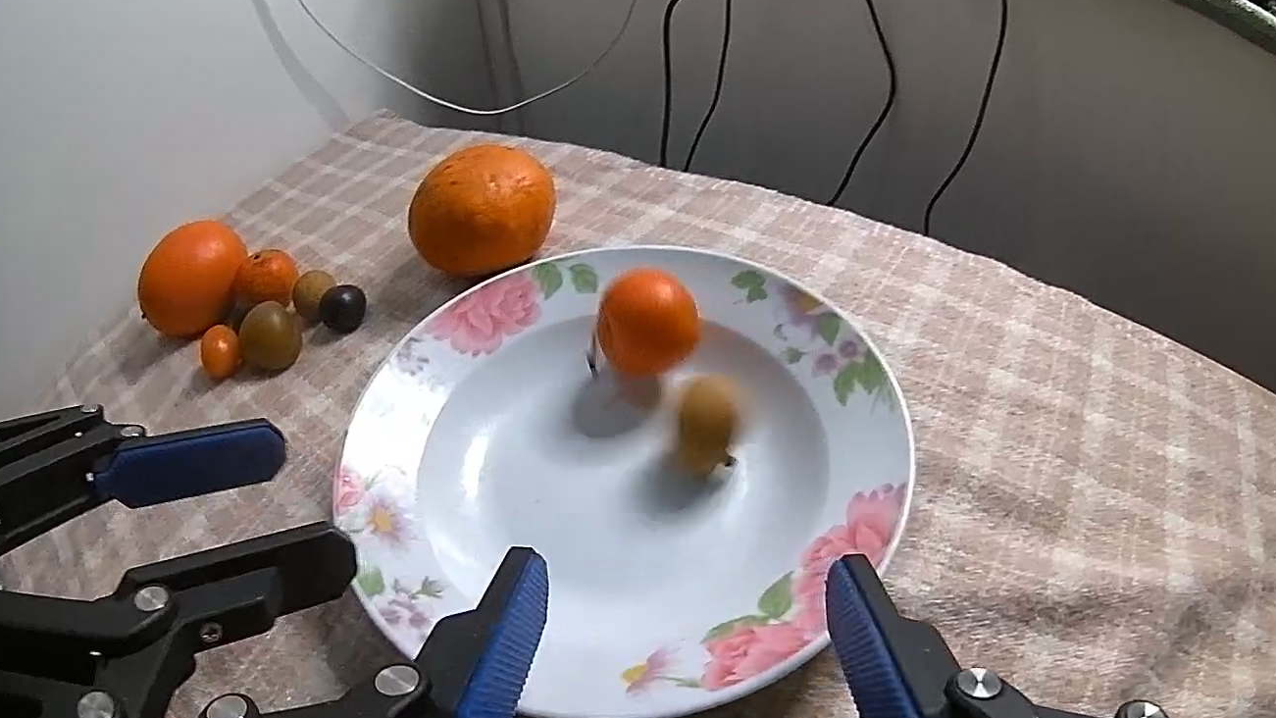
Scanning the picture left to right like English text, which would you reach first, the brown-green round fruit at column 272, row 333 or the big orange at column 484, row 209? the brown-green round fruit
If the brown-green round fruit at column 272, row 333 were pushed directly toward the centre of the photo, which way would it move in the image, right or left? right
